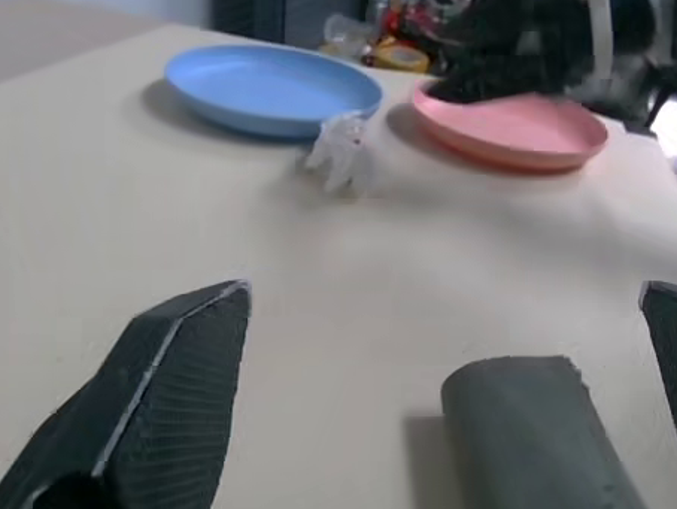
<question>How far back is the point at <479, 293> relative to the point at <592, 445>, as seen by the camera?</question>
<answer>Roughly 134 mm</answer>
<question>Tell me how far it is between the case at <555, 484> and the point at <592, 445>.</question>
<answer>Roughly 25 mm</answer>
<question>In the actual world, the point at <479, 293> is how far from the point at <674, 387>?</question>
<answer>Roughly 254 mm</answer>
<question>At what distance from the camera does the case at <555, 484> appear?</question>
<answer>Roughly 191 mm</answer>
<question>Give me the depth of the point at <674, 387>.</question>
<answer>Roughly 87 mm</answer>
